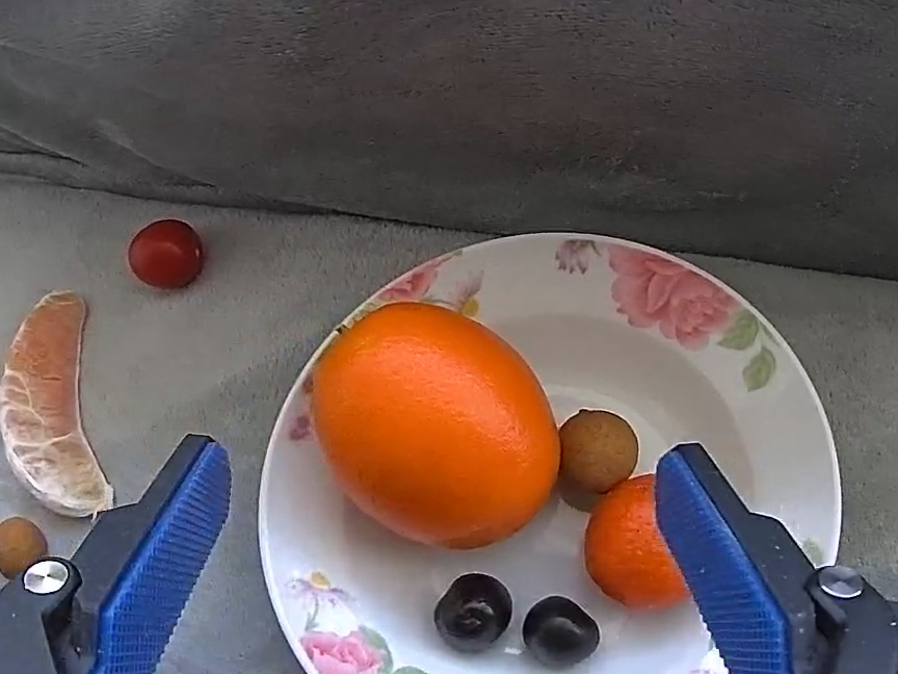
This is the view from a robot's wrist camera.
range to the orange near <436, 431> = 15.8 centimetres.
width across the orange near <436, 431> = 6.1 centimetres.
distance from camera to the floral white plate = 21.4 centimetres.
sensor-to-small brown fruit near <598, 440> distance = 18.3 centimetres.
